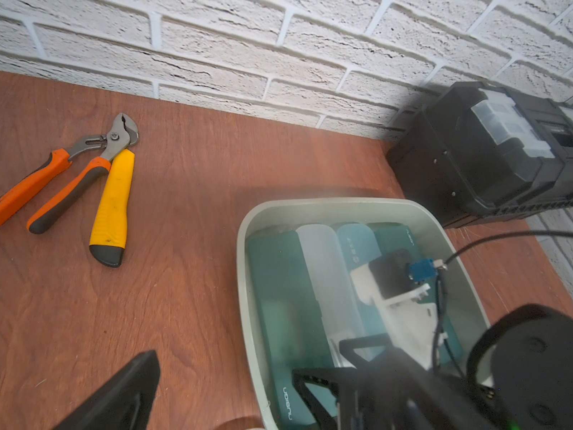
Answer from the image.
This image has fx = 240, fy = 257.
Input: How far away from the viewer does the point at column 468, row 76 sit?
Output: ~50.1 centimetres
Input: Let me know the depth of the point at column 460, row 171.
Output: ~40.7 centimetres
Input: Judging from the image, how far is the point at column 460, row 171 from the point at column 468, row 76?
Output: ~22.5 centimetres
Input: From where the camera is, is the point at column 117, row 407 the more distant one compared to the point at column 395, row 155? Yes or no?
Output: no
